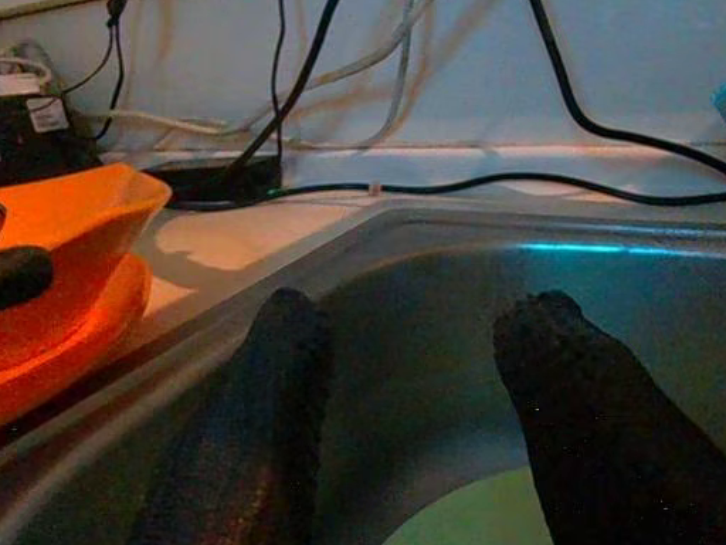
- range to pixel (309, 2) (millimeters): 474
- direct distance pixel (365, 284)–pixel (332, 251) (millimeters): 43
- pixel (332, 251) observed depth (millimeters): 372
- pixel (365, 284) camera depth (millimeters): 341
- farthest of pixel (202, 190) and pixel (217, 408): pixel (202, 190)
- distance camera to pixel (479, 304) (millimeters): 363
